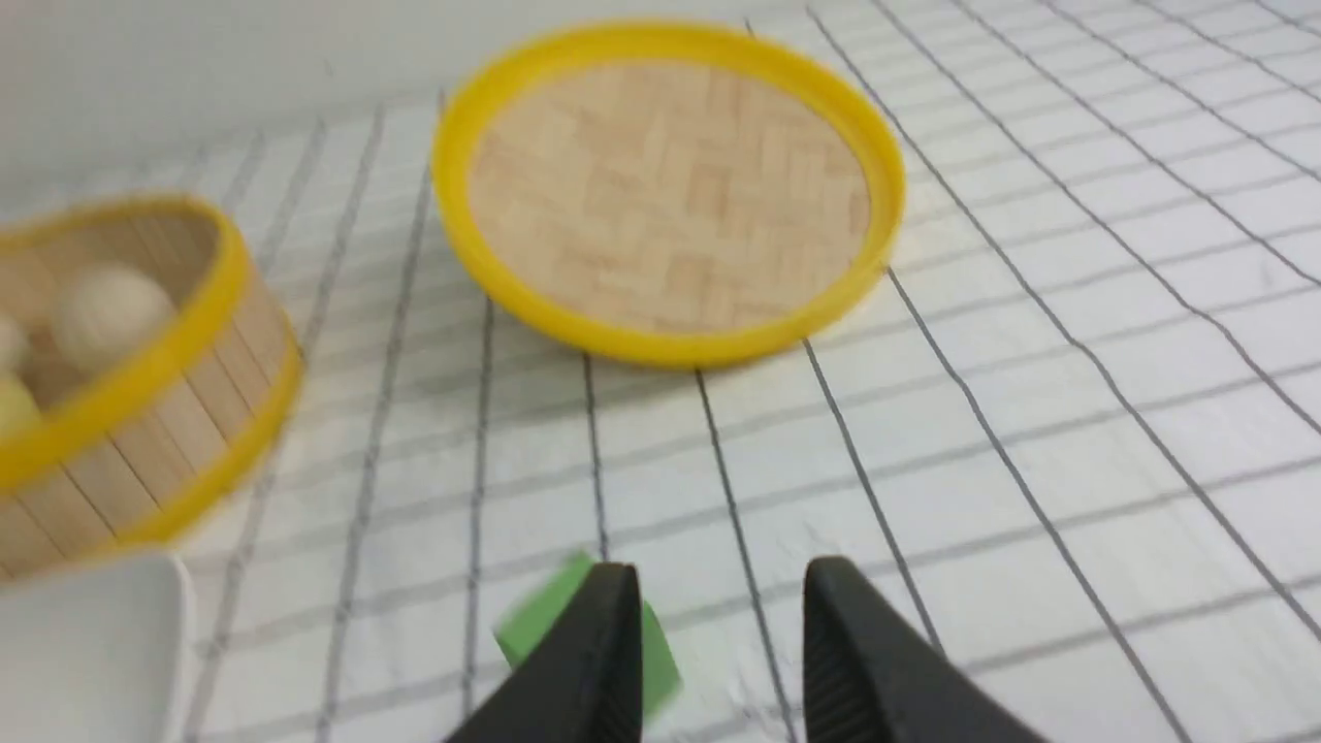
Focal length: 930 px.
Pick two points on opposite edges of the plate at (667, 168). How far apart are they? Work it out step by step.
Real size ≈ 21.2 cm
Opposite edges: (437, 195), (903, 195)
Size in pixels = 903 - 437 = 466 px
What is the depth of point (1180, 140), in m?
0.462
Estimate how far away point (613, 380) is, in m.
0.412
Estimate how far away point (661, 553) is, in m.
0.324
